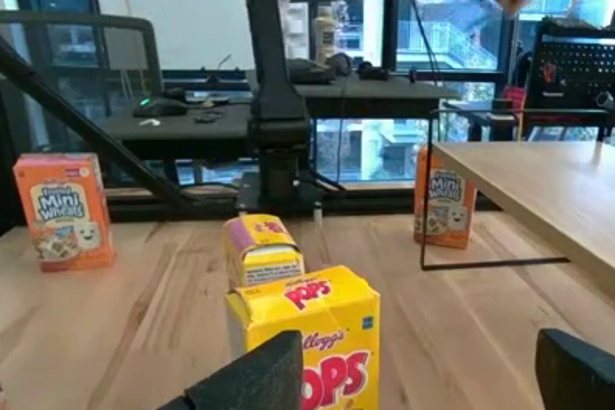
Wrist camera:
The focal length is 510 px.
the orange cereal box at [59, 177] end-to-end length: 127 mm
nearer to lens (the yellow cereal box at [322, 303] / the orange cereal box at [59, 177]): The yellow cereal box
